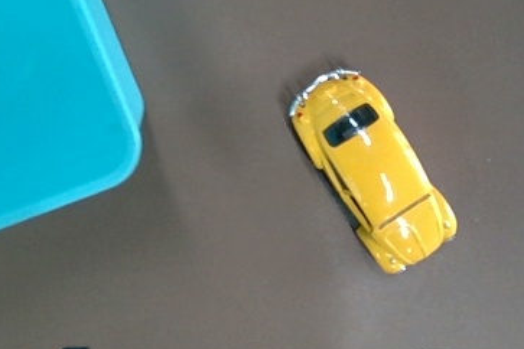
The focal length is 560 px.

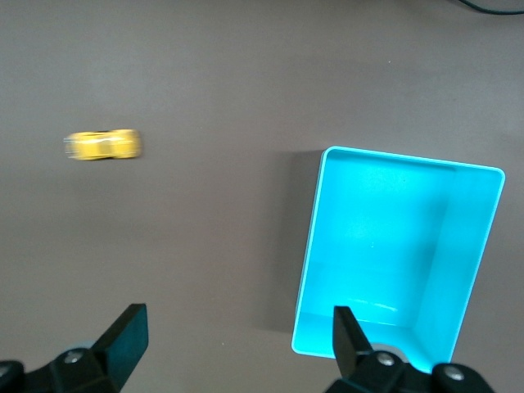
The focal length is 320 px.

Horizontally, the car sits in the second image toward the left.
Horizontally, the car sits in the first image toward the right.
